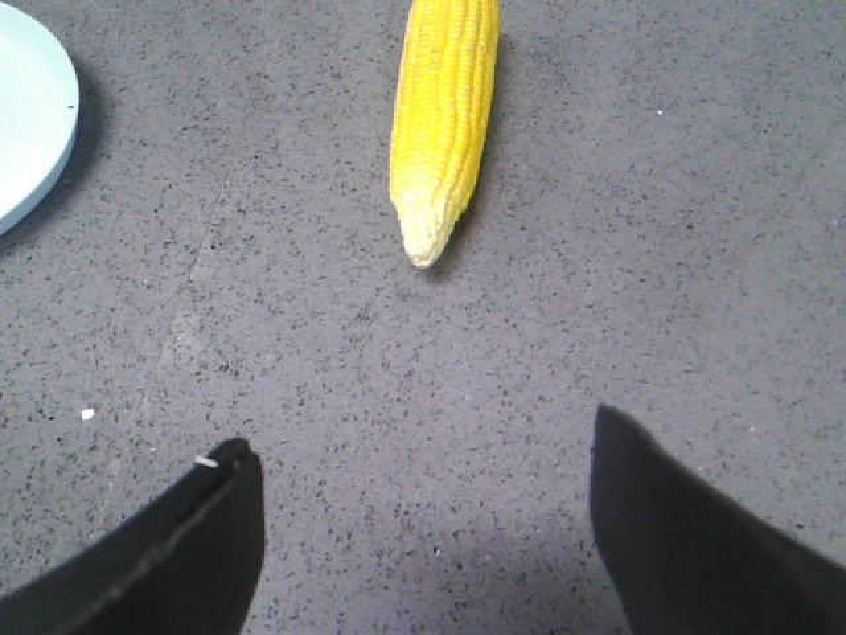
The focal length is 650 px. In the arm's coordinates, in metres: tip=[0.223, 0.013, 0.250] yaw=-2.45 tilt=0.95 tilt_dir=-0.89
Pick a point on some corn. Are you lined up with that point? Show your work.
Corn: pixel (444, 86)
Going straight down, the gripper lands at: (435, 613)
Gap right in the picture ≈ 0.010 m
Gap up in the picture ≈ 0.221 m
Picture right, in the arm's axes = (cos(yaw), sin(yaw)) = (cos(-2.45), sin(-2.45)) = (-0.770, -0.638)
Picture up, in the arm's axes = (-sin(yaw), cos(yaw)) = (0.638, -0.770)
Move = gap right × picture right + gap up × picture up = 0.010 × (-0.770, -0.638) + 0.221 × (0.638, -0.770) = (0.133, -0.177) m
Target = tip + move = (0.223, 0.013) + (0.133, -0.177) = (0.356, -0.164) m
Distance to move = √(0.133² + (-0.177)²) = 0.221 m
Lined up (within 0.02 m)? 0.221 ≥ 0.02, so no
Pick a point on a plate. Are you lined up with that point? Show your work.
Plate: pixel (40, 89)
Going straight down, the gripper lands at: (435, 613)
Gap right in the picture ≈ -0.209 m
Gap up in the picture ≈ 0.263 m
Picture right, in the arm's axes = (cos(yaw), sin(yaw)) = (cos(-2.45), sin(-2.45)) = (-0.770, -0.638)
Picture up, in the arm's axes = (-sin(yaw), cos(yaw)) = (0.638, -0.770)
Move = gap right × picture right + gap up × picture up = -0.209 × (-0.770, -0.638) + 0.263 × (0.638, -0.770) = (0.329, -0.069) m
Target = tip + move = (0.223, 0.013) + (0.329, -0.069) = (0.552, -0.056) m
Distance to move = √(0.329² + (-0.069)²) = 0.336 m
Lined up (within 0.02 m)? 0.336 ≥ 0.02, so no
